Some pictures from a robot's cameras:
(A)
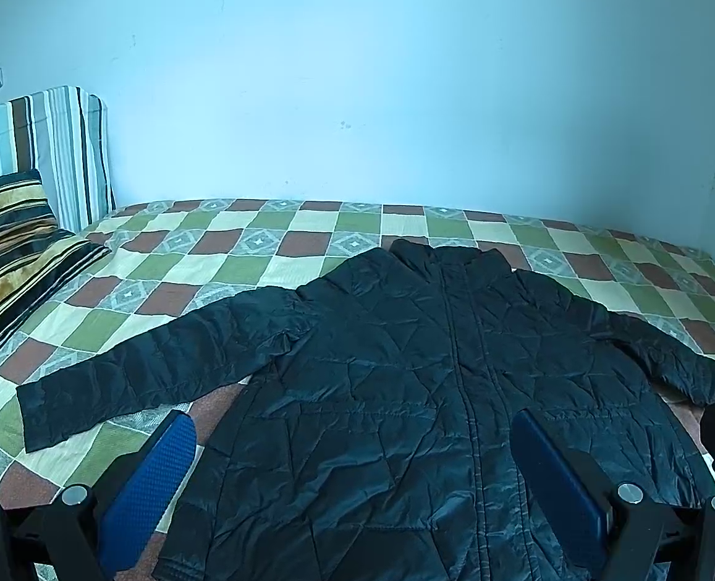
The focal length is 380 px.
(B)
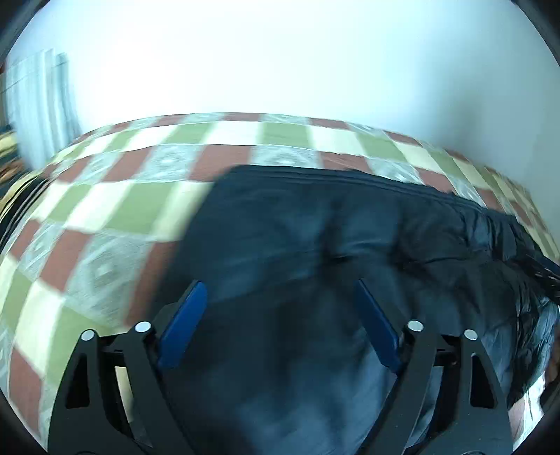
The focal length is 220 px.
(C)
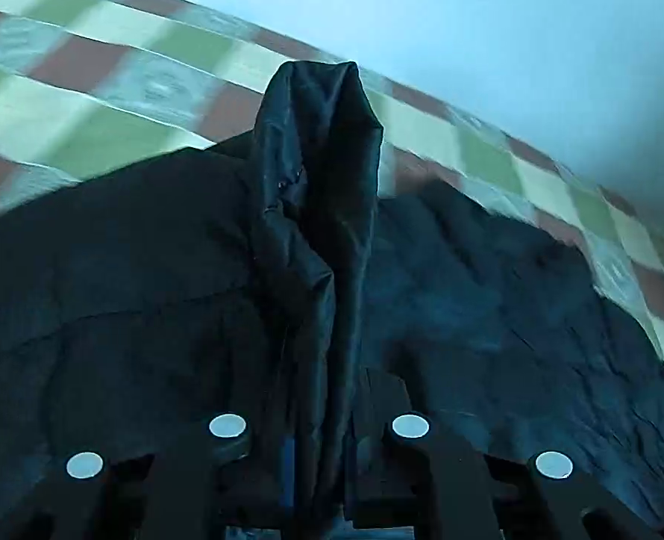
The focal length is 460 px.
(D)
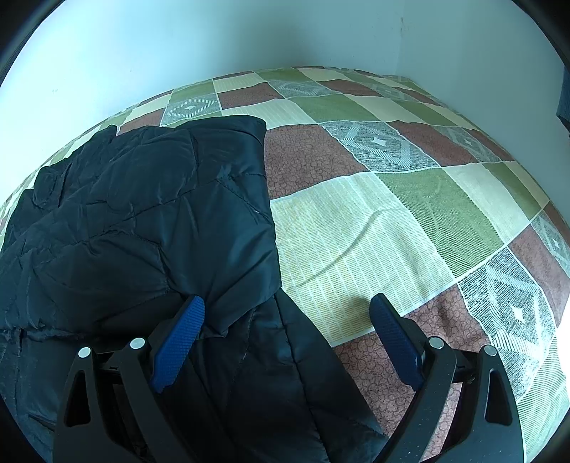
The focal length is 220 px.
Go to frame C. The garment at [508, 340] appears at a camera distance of 320 mm.
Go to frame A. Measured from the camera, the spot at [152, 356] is 433 mm away.
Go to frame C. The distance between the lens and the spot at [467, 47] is 560 mm.
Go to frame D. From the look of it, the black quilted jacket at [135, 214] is 105 mm from the camera.
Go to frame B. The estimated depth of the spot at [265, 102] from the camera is 446 mm.
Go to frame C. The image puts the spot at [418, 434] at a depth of 80 mm.
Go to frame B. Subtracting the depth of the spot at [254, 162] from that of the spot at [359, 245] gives -113 mm.
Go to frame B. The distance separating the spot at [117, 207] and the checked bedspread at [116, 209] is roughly 6 mm.
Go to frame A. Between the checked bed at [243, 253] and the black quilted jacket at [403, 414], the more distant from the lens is the checked bed.
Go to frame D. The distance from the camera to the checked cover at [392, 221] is 135 mm.
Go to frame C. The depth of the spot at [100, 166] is 311 mm.
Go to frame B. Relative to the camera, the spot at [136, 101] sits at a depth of 420 mm.
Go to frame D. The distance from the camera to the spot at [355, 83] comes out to 347 mm.
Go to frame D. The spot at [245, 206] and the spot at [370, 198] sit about 90 mm from each other.
